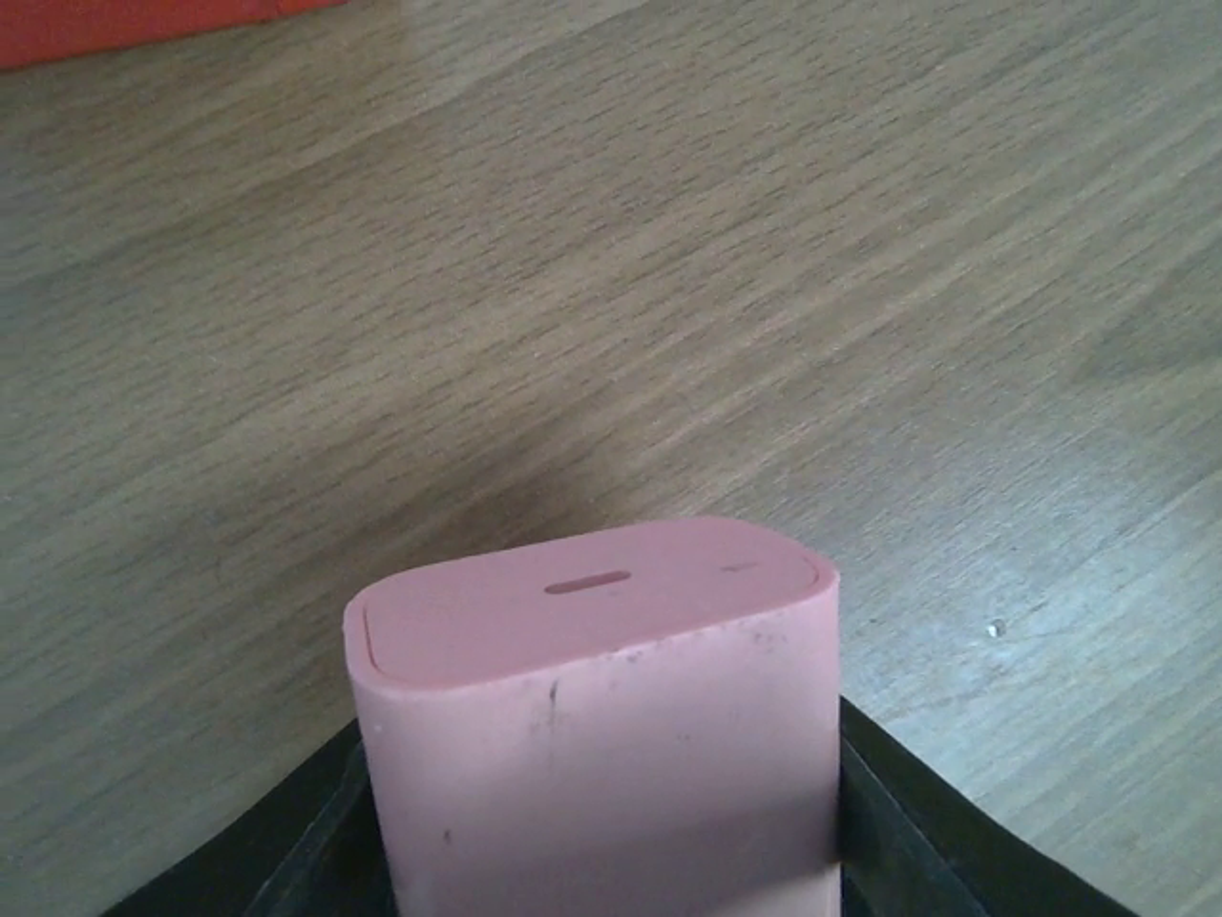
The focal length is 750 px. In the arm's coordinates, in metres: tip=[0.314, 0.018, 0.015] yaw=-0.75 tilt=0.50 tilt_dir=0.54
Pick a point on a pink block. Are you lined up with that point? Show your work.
Pink block: pixel (600, 715)
Where the gripper would land: (614, 735)
Offset right in the image ≈ -0.005 m
Offset up in the image ≈ 0.012 m
Image right, in the arm's axes = (cos(yaw), sin(yaw)) = (cos(-0.75), sin(-0.75)) = (0.732, -0.682)
Image up, in the arm's axes = (-sin(yaw), cos(yaw)) = (0.682, 0.732)
Move = offset right · image right + offset up · image up = -0.005 · (0.732, -0.682) + 0.012 · (0.682, 0.732) = (0.005, 0.012) m
Goal = tip + move = (0.314, 0.018) + (0.005, 0.012) = (0.319, 0.030) m
Length of the move = √(0.005² + 0.012²) = 0.013 m
Lined up (within 0.02 m)? 0.013 < 0.02, so yes
